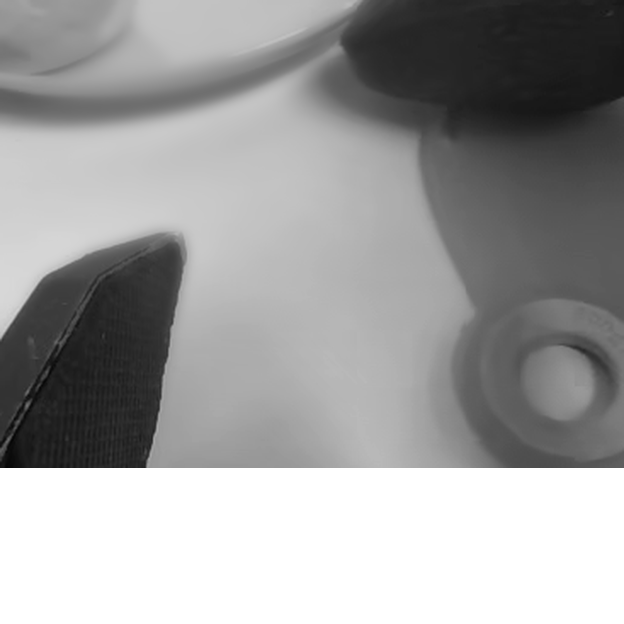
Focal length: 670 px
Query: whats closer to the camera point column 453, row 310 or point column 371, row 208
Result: Point column 453, row 310
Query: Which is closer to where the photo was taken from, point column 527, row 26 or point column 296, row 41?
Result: Point column 527, row 26
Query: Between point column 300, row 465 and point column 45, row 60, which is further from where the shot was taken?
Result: Point column 45, row 60
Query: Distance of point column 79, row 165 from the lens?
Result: 200 millimeters
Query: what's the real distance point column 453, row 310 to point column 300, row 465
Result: 47 millimeters
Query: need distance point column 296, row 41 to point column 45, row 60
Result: 78 millimeters
